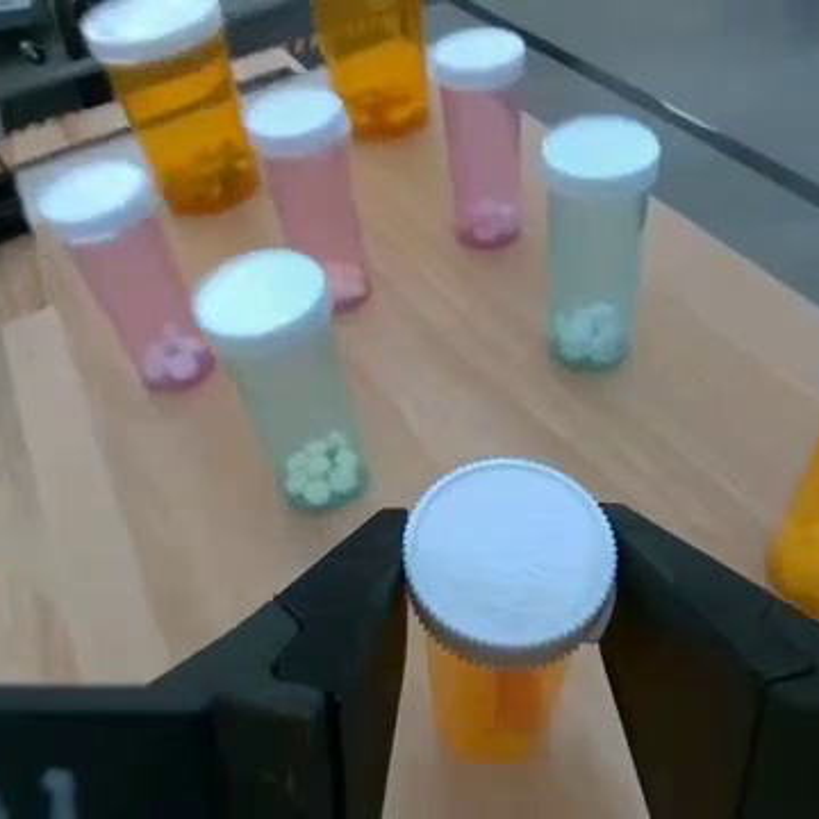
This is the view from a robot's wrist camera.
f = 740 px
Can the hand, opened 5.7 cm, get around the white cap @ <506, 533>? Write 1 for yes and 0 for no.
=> 1
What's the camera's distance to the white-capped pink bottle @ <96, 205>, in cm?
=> Roughly 17.4 cm.
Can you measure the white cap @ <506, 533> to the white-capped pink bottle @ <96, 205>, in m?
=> Roughly 0.138 m.
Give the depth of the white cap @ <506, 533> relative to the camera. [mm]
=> The depth is 90 mm.
